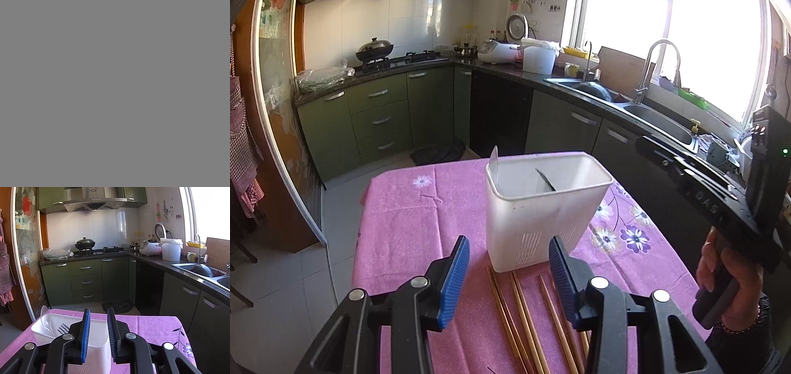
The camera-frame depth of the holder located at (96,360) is 0.165 m.
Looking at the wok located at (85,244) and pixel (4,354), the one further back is the wok located at (85,244).
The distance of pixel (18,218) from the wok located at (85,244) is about 1.028 m.
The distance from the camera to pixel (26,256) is 1.163 m.
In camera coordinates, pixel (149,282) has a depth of 1.239 m.
